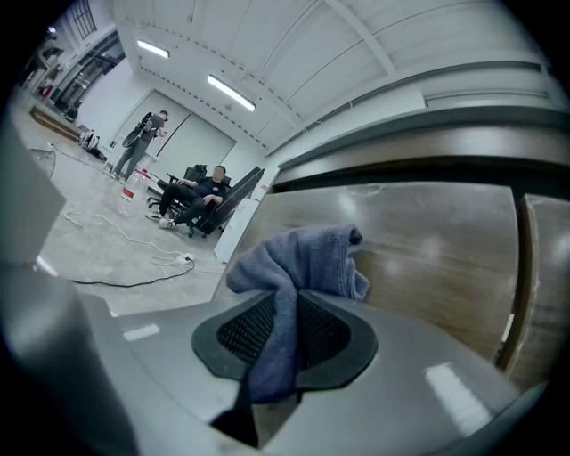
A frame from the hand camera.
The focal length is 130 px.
<question>Compare the depth of pixel 190,140 and pixel 317,169; which is closer to the camera?
1. pixel 190,140
2. pixel 317,169</question>
<answer>2</answer>
<question>Work out how far pixel 411,229 is from the camera's viewpoint.
1. 0.149 metres
2. 0.070 metres</question>
<answer>2</answer>
<question>Estimate, in the real 3D scene, the distance from pixel 317,169 to pixel 185,166.
1. 7.880 metres
2. 3.838 metres
3. 16.176 metres
4. 1.870 metres</question>
<answer>2</answer>
<question>What's the depth to pixel 242,329?
1. 0.064 metres
2. 0.029 metres</question>
<answer>1</answer>
<question>Is the camera more than 7 metres away from pixel 185,166?
1. Yes
2. No</question>
<answer>2</answer>
<question>What is the distance between the camera and pixel 188,274?
1. 0.549 metres
2. 0.811 metres</question>
<answer>2</answer>
<question>Give me the range from the camera to pixel 215,111.
1. 2.636 metres
2. 1.770 metres</question>
<answer>1</answer>
